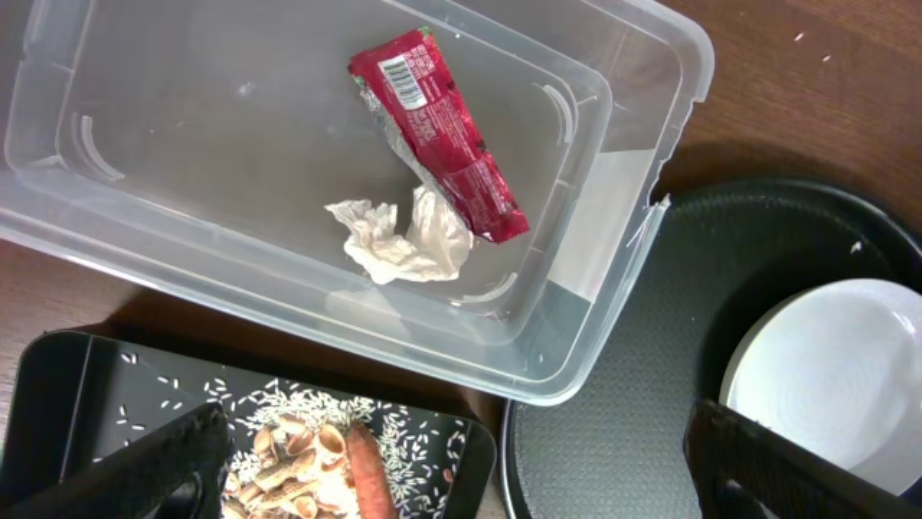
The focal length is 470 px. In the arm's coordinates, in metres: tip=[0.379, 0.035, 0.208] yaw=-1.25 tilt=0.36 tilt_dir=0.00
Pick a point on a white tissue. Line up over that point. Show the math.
White tissue: pixel (421, 258)
Where the gripper would land: (423, 282)
Error right in the picture ≈ -0.001 m
Error up in the picture ≈ 0.014 m
Picture right, in the arm's axes = (cos(yaw), sin(yaw)) = (cos(-1.25), sin(-1.25)) = (0.315, -0.949)
Picture up, in the arm's axes = (-sin(yaw), cos(yaw)) = (0.949, 0.315)
Move = error right × picture right + error up × picture up = -0.001 × (0.315, -0.949) + 0.014 × (0.949, 0.315) = (0.013, 0.005) m
Goal = tip + move = (0.379, 0.035) + (0.013, 0.005) = (0.392, 0.040) m
Length of the move = √(0.013² + 0.005²) = 0.014 m
Already lined up (within 0.02 m)? 0.014 < 0.02, so yes
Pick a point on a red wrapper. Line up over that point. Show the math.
Red wrapper: pixel (401, 74)
Where the gripper would land: (423, 282)
Error right in the picture ≈ -0.012 m
Error up in the picture ≈ 0.120 m
Picture right, in the arm's axes = (cos(yaw), sin(yaw)) = (cos(-1.25), sin(-1.25)) = (0.315, -0.949)
Picture up, in the arm's axes = (-sin(yaw), cos(yaw)) = (0.949, 0.315)
Move = error right × picture right + error up × picture up = -0.012 × (0.315, -0.949) + 0.120 × (0.949, 0.315) = (0.110, 0.049) m
Goal = tip + move = (0.379, 0.035) + (0.110, 0.049) = (0.489, 0.084) m
Length of the move = √(0.110² + 0.049²) = 0.120 m
Already lined up (within 0.02 m)? 0.120 ≥ 0.02, so no
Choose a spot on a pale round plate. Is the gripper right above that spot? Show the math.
Pale round plate: pixel (824, 372)
Where the gripper would land: (423, 282)
Error right in the picture ≈ 0.307 m
Error up in the picture ≈ -0.080 m
Picture right, in the arm's axes = (cos(yaw), sin(yaw)) = (cos(-1.25), sin(-1.25)) = (0.315, -0.949)
Picture up, in the arm's axes = (-sin(yaw), cos(yaw)) = (0.949, 0.315)
Move = error right × picture right + error up × picture up = 0.307 × (0.315, -0.949) + (-0.080) × (0.949, 0.315) = (0.021, -0.317) m
Goal = tip + move = (0.379, 0.035) + (0.021, -0.317) = (0.400, -0.282) m
Length of the move = √(0.021² + (-0.317)²) = 0.318 m
Lined up (within 0.02 m)? 0.318 ≥ 0.02, so no
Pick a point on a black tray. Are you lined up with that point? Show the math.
Black tray: pixel (81, 379)
Where the gripper would land: (423, 282)
Error right in the picture ≈ -0.211 m
Error up in the picture ≈ -0.064 m
Picture right, in the arm's axes = (cos(yaw), sin(yaw)) = (cos(-1.25), sin(-1.25)) = (0.315, -0.949)
Picture up, in the arm's axes = (-sin(yaw), cos(yaw)) = (0.949, 0.315)
Move = error right × picture right + error up × picture up = -0.211 × (0.315, -0.949) + (-0.064) × (0.949, 0.315) = (-0.127, 0.180) m
Goal = tip + move = (0.379, 0.035) + (-0.127, 0.180) = (0.252, 0.215) m
Length of the move = √((-0.127)² + 0.180²) = 0.220 m
Lined up (within 0.02 m)? 0.220 ≥ 0.02, so no
